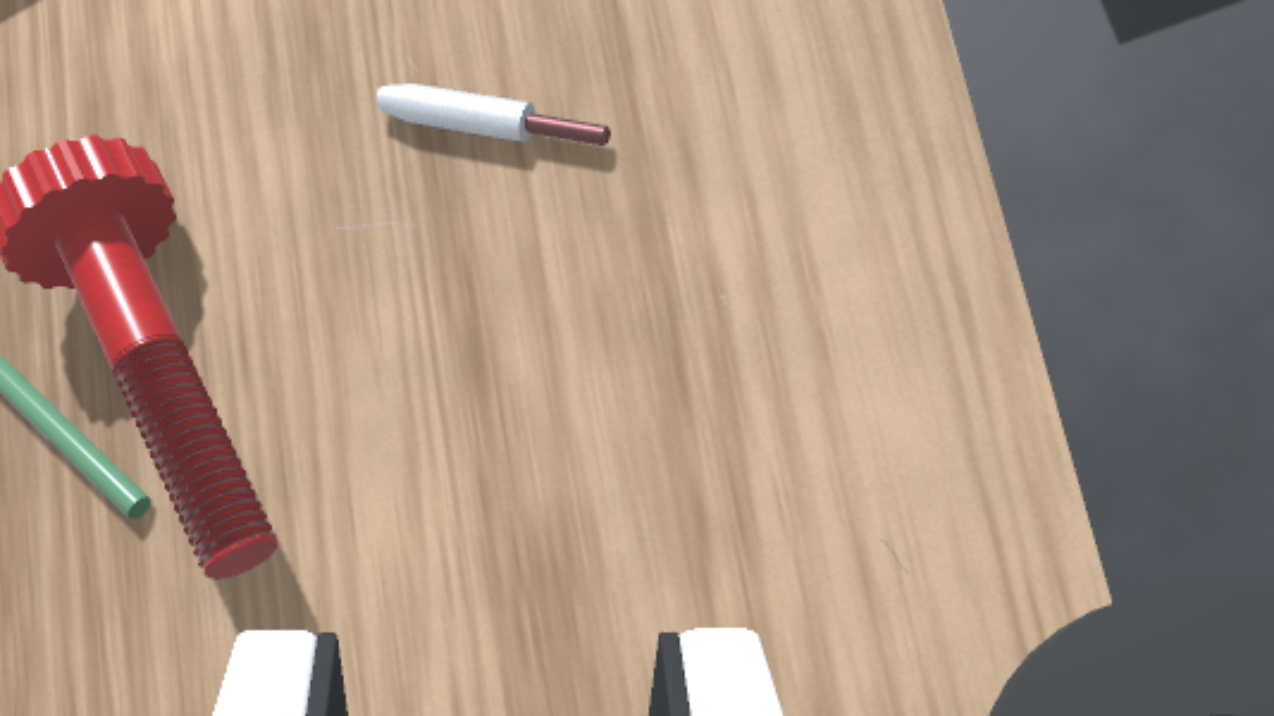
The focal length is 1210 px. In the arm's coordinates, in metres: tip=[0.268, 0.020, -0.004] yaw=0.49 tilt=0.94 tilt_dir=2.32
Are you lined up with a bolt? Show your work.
Bolt: at (94, 237)
Going straight down, the gripper lands at: (659, 676)
Error right in the image: about -0.113 m
Error up in the image: about 0.090 m
Image right, in the arm's axes = (cos(yaw), sin(yaw)) = (cos(0.49), sin(0.49)) = (0.882, 0.471)
Image up, in the arm's axes = (-sin(yaw), cos(yaw)) = (-0.471, 0.882)
Move = error right * image right + error up * image up = -0.113 * (0.882, 0.471) + 0.090 * (-0.471, 0.882) = (-0.142, 0.026) m
Goal = tip + move = (0.268, 0.020) + (-0.142, 0.026) = (0.126, 0.046) m
Length of the move = sqrt((-0.142)^2 + 0.026^2) = 0.144 m
Lined up (within 0.02 m)? 0.144 >= 0.02, so no
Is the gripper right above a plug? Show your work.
Plug: at (483, 115)
Going straight down, the gripper lands at: (659, 676)
Error right in the image: about -0.033 m
Error up in the image: about 0.114 m
Image right, in the arm's axes = (cos(yaw), sin(yaw)) = (cos(0.49), sin(0.49)) = (0.882, 0.471)
Image up, in the arm's axes = (-sin(yaw), cos(yaw)) = (-0.471, 0.882)
Move = error right * image right + error up * image up = -0.033 * (0.882, 0.471) + 0.114 * (-0.471, 0.882) = (-0.083, 0.085) m
Goal = tip + move = (0.268, 0.020) + (-0.083, 0.085) = (0.185, 0.105) m
Length of the move = sqrt((-0.083)^2 + 0.085^2) = 0.119 m
Lined up (within 0.02 m)? 0.119 >= 0.02, so no
